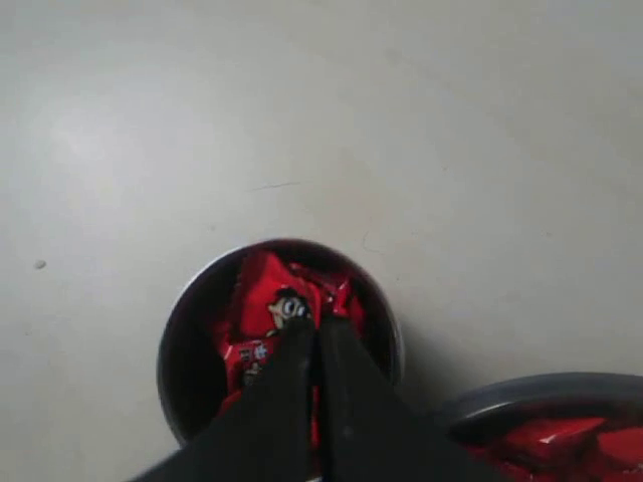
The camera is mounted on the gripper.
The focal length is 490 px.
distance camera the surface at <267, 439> It's 6.8 cm away.
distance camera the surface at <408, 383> It's 20.2 cm away.
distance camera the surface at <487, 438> It's 17.0 cm away.
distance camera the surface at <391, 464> It's 6.2 cm away.
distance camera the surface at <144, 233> It's 22.9 cm away.
